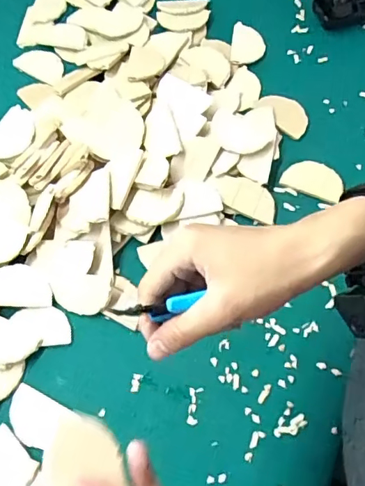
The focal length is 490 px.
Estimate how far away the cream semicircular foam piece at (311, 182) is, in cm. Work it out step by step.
Opposite edges: (285, 169), (343, 191)
True size: about 7.1 cm
Apparent size = sqrt((343 - 285)^2 + (191 - 169)^2) = 62 px
Depth = focal length * true size / apparent size = 490 * 7.1 / 62 = 56.1 cm
